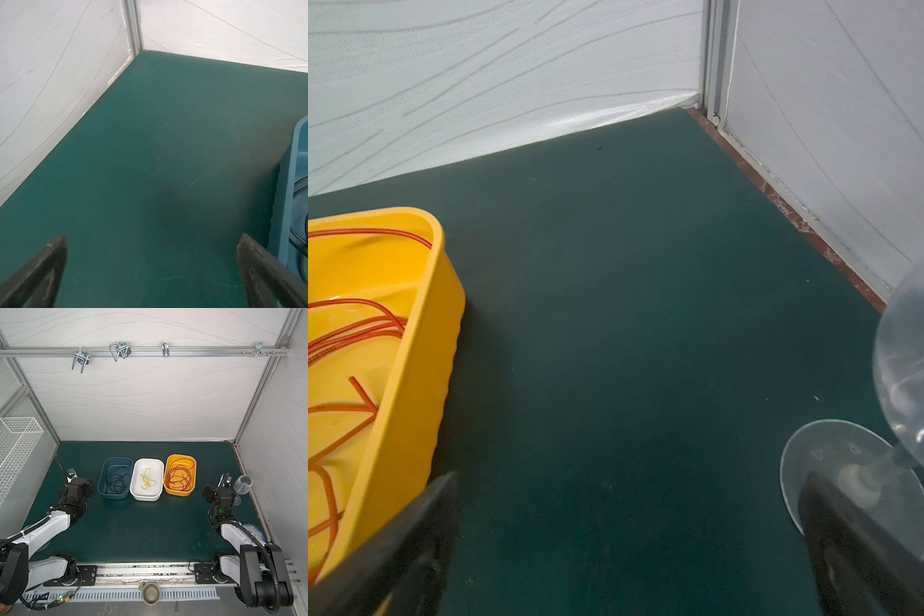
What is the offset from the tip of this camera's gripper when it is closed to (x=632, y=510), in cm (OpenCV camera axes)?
(0.6, 5.1, 8.7)

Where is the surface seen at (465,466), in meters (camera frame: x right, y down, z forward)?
(-0.086, 0.086, 0.207)

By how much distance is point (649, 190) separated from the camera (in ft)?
1.124

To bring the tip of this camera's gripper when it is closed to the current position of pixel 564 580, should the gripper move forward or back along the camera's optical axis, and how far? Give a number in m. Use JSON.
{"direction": "forward", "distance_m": 0.074}

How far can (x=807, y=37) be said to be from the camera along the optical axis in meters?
0.296

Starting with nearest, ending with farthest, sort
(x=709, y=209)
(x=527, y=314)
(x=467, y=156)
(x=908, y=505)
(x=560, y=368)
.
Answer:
(x=908, y=505) < (x=560, y=368) < (x=527, y=314) < (x=709, y=209) < (x=467, y=156)

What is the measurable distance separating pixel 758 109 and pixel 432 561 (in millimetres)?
458

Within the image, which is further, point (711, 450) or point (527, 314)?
point (527, 314)

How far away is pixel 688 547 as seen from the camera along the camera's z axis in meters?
0.170

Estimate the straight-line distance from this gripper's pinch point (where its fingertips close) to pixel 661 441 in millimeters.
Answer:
110

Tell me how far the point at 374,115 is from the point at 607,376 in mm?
393

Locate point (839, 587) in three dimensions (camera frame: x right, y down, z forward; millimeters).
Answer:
(51, 60, 79)

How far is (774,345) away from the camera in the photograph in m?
0.226

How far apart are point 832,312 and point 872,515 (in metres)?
0.119

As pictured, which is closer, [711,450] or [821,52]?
[711,450]

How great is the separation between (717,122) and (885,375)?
1.492 ft

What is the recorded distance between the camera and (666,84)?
1.479ft

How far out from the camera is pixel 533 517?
0.613 ft

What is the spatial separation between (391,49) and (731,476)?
470 mm

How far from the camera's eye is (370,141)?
0.407m

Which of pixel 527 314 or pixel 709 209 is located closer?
pixel 527 314

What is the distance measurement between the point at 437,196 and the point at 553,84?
18.7cm

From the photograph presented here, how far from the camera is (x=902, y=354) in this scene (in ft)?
0.298

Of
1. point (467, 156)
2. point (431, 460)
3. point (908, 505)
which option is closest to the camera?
point (908, 505)

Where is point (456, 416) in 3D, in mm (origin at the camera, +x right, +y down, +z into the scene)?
(-100, 64, 226)

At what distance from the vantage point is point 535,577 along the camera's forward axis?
172mm

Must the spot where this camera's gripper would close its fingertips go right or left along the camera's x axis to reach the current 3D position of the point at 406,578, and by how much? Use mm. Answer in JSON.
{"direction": "left", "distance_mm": 49}
